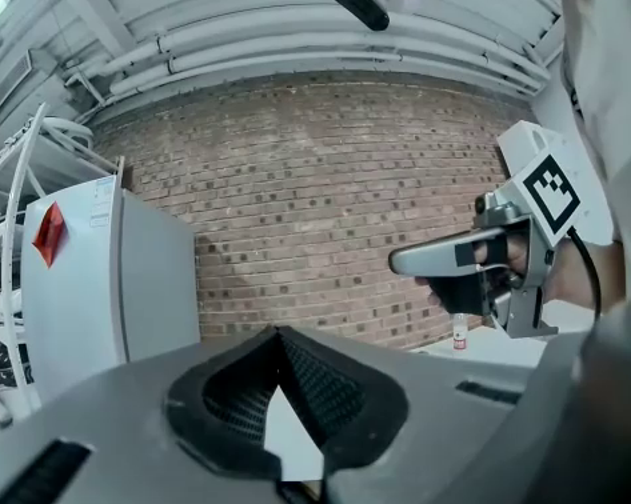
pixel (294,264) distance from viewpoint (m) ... 0.995
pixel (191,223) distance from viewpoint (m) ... 0.934
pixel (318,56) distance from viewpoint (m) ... 0.943
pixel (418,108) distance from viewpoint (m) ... 1.175
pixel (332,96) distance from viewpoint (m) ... 1.095
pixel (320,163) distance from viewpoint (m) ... 1.049
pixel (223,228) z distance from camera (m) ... 0.957
